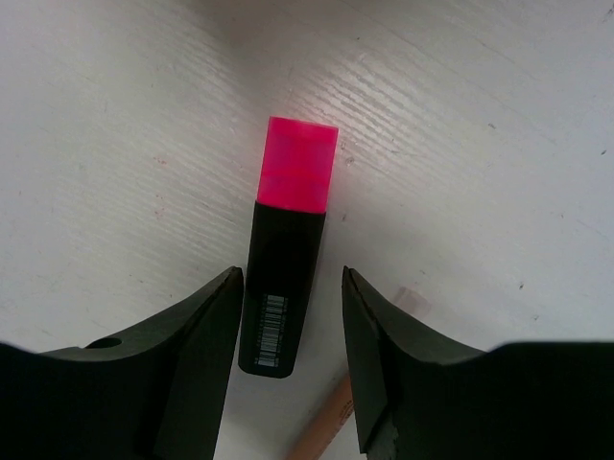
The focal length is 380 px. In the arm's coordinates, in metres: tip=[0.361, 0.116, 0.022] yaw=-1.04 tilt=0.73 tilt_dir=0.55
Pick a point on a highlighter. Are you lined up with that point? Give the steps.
Highlighter: pixel (288, 278)
Spot straight below the gripper: (291, 277)
Offset right in the picture: about -0.001 m
Offset up in the picture: about 0.001 m
Picture right, in the arm's axes = (cos(yaw), sin(yaw)) = (cos(-1.04), sin(-1.04)) = (0.506, -0.862)
Picture up, in the arm's axes = (-sin(yaw), cos(yaw)) = (0.862, 0.506)
Move = offset right * picture right + offset up * picture up = -0.001 * (0.506, -0.862) + 0.001 * (0.862, 0.506) = (0.000, 0.001) m
Target = tip + move = (0.361, 0.116) + (0.000, 0.001) = (0.361, 0.117) m
Distance to move = sqrt(0.000^2 + 0.001^2) = 0.001 m
Lined up (within 0.02 m)? 0.001 < 0.02, so yes
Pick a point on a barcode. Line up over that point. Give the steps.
Barcode: pixel (272, 331)
Spot straight below the gripper: (291, 277)
Offset right in the picture: about -0.007 m
Offset up in the picture: about -0.022 m
Picture right, in the arm's axes = (cos(yaw), sin(yaw)) = (cos(-1.04), sin(-1.04)) = (0.506, -0.862)
Picture up, in the arm's axes = (-sin(yaw), cos(yaw)) = (0.862, 0.506)
Move = offset right * picture right + offset up * picture up = -0.007 * (0.506, -0.862) + (-0.022) * (0.862, 0.506) = (-0.023, -0.005) m
Target = tip + move = (0.361, 0.116) + (-0.023, -0.005) = (0.338, 0.111) m
Distance to move = sqrt((-0.023)^2 + (-0.005)^2) = 0.024 m
Already lined up (within 0.02 m)? 0.024 >= 0.02, so no
